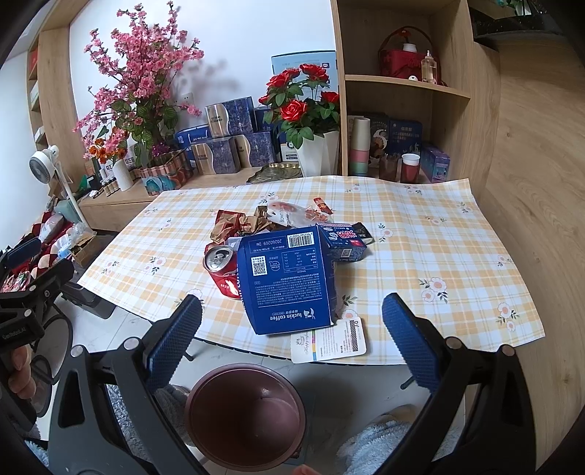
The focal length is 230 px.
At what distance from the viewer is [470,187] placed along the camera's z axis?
590mm

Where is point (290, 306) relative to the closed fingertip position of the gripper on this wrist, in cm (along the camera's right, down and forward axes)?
(-0.6, 6.9, 19.1)

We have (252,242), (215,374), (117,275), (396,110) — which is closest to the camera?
(252,242)

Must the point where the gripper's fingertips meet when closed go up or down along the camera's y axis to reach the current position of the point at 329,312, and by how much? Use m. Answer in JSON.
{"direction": "down", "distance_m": 0.081}

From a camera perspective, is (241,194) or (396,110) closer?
(241,194)

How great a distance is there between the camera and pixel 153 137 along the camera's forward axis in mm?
1000

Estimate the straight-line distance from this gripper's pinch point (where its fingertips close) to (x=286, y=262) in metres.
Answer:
0.200

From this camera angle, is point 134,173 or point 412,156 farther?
point 134,173

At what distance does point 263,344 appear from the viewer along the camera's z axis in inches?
12.75

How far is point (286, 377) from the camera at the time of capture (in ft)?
2.285

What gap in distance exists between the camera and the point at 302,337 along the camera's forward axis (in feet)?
1.074

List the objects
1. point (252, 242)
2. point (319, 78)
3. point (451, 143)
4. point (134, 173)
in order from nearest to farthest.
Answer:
point (252, 242), point (319, 78), point (451, 143), point (134, 173)

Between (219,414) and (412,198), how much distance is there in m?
0.841

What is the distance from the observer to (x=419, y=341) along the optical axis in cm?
7.1

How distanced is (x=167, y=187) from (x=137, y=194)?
0.319 metres

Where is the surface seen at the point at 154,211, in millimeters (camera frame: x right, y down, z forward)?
(-521, -85, 727)

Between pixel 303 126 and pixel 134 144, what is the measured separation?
3.772 feet

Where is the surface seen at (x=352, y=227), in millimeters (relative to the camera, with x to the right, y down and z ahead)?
(126, -15, 470)

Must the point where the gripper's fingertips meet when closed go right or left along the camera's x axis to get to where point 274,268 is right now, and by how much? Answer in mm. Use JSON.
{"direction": "left", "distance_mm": 28}

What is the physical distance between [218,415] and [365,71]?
4.212ft

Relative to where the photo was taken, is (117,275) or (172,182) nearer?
(117,275)

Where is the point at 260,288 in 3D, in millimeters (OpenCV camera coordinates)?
(-47, 79, 323)

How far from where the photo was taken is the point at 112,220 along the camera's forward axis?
3.739ft

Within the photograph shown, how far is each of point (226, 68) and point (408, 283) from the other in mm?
1158

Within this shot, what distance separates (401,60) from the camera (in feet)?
1.853

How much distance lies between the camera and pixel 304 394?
0.639 metres

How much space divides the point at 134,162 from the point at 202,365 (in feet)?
4.260
